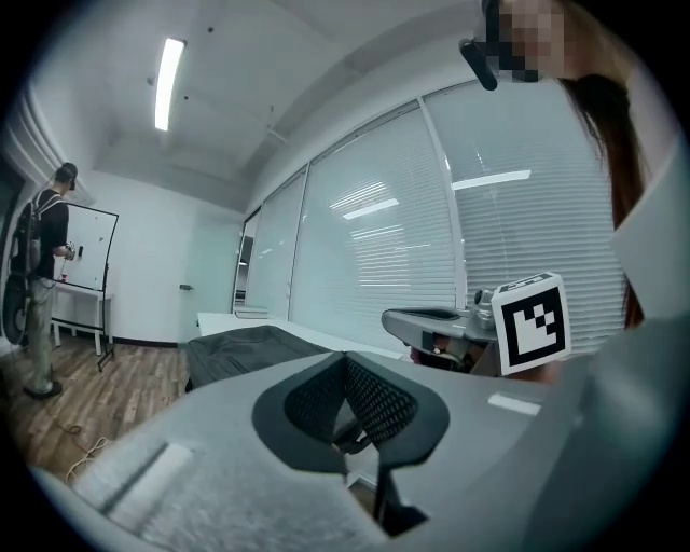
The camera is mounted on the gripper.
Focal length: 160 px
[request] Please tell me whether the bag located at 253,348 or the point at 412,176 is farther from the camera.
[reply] The point at 412,176.
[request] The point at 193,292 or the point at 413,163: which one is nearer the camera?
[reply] The point at 413,163.
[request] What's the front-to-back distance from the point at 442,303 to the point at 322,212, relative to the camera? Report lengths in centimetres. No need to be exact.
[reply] 58 cm.
